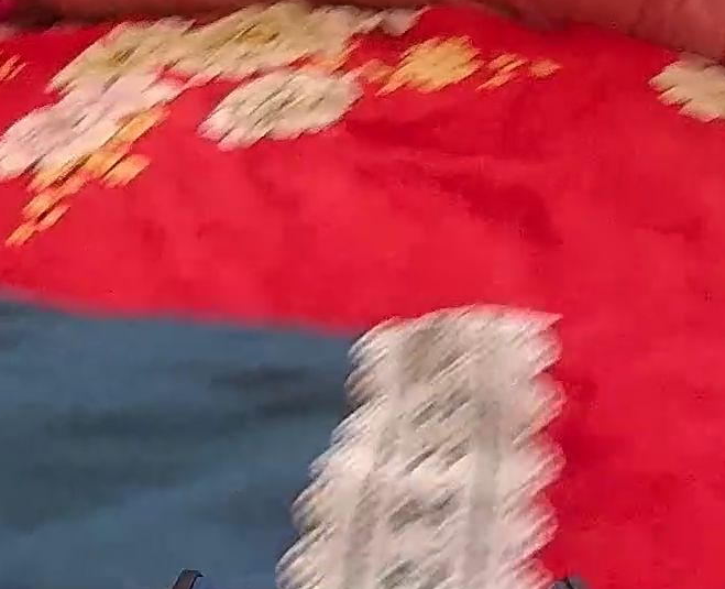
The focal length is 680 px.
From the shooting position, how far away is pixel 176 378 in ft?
0.778

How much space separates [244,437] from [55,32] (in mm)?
726

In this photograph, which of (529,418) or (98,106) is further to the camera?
(98,106)

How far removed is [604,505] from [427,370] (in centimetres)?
7.1

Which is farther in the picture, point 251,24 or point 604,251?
point 251,24

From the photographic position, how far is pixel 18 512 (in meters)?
0.196

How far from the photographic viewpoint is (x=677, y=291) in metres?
0.263

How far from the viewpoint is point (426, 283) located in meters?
0.290

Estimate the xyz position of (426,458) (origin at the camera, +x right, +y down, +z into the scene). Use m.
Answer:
(0.018, 0.047, 0.191)

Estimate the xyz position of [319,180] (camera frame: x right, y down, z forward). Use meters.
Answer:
(-0.024, -0.065, 0.378)

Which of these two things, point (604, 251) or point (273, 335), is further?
point (604, 251)

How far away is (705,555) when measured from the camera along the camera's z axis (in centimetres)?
16.4

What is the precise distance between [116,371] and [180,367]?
0.026 metres

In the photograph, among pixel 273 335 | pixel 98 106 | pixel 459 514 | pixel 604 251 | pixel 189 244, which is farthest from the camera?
pixel 98 106

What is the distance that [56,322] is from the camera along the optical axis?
0.271 meters

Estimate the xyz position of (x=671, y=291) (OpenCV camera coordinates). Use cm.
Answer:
(12.8, -0.5, 26.2)

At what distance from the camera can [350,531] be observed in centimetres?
17.7

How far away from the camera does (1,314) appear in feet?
0.913

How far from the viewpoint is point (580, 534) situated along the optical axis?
178 mm

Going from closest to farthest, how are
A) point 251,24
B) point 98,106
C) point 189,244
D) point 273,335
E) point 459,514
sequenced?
point 459,514
point 273,335
point 189,244
point 98,106
point 251,24

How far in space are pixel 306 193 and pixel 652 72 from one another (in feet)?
0.946

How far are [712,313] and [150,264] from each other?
26.0 centimetres

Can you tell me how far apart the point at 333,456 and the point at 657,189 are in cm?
23.4
